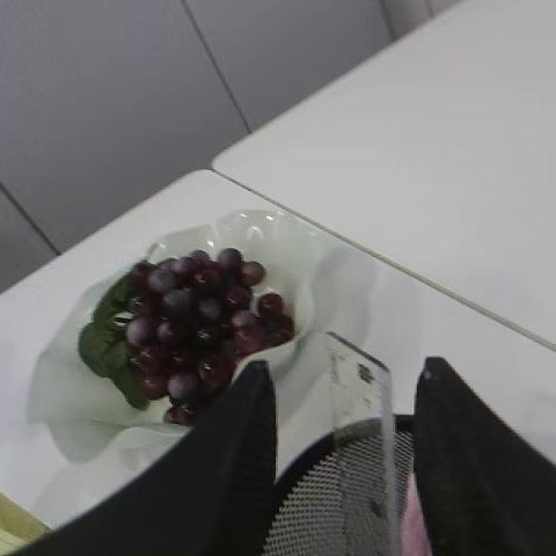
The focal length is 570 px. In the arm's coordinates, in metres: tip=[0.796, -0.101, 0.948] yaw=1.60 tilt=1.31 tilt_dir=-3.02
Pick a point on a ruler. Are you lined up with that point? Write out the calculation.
Ruler: at (363, 423)
Spot straight below the gripper: (415, 518)
Offset right in the picture ≈ -0.008 m
Offset up in the picture ≈ 0.018 m
Picture right, in the arm's axes = (cos(yaw), sin(yaw)) = (cos(1.60), sin(1.60)) = (-0.029, 1.000)
Picture up, in the arm's axes = (-sin(yaw), cos(yaw)) = (-1.000, -0.029)
Move = offset right × picture right + offset up × picture up = -0.008 × (-0.029, 1.000) + 0.018 × (-1.000, -0.029) = (-0.018, -0.009) m
New position = tip + move = (0.796, -0.101) + (-0.018, -0.009) = (0.778, -0.110) m
Distance to move = √((-0.018)² + (-0.009)²) = 0.02012 m
Lined up (within 0.02 m)? 0.02012 ≥ 0.02, so no
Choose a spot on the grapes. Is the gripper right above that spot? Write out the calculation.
Grapes: at (195, 322)
Spot straight below the gripper: (415, 518)
Offset right in the picture ≈ -0.143 m
Offset up in the picture ≈ 0.180 m
Picture right, in the arm's axes = (cos(yaw), sin(yaw)) = (cos(1.60), sin(1.60)) = (-0.029, 1.000)
Picture up, in the arm's axes = (-sin(yaw), cos(yaw)) = (-1.000, -0.029)
Move = offset right × picture right + offset up × picture up = -0.143 × (-0.029, 1.000) + 0.180 × (-1.000, -0.029) = (-0.176, -0.148) m
New position = tip + move = (0.796, -0.101) + (-0.176, -0.148) = (0.620, -0.249) m
Distance to move = √((-0.176)² + (-0.148)²) = 0.230 m
Lined up (within 0.02 m)? 0.230 ≥ 0.02, so no
